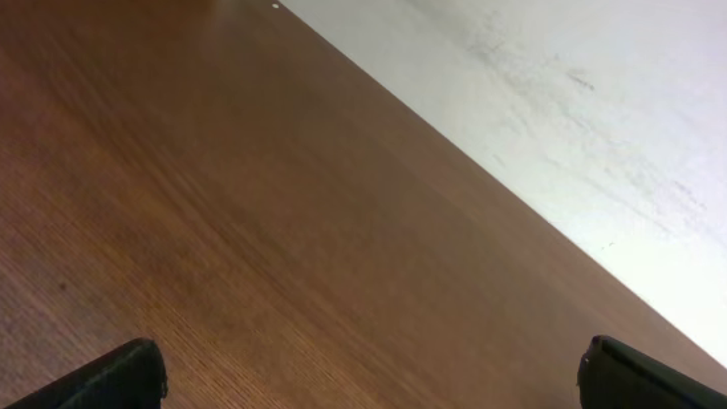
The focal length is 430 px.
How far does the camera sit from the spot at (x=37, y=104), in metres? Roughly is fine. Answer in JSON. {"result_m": 0.30}
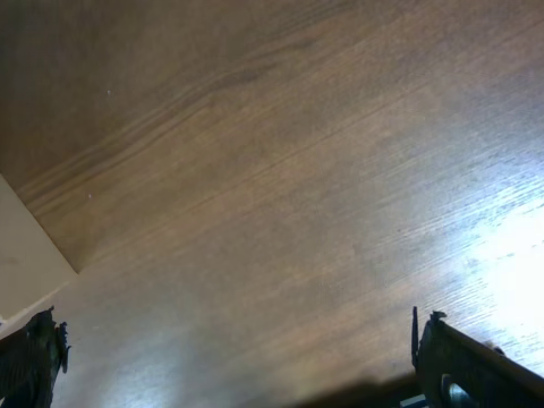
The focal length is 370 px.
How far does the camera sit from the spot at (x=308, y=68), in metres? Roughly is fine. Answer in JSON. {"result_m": 0.31}
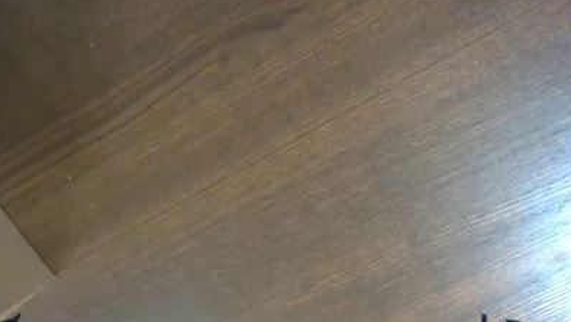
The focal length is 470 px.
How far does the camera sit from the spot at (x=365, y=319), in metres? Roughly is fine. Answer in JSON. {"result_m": 0.35}
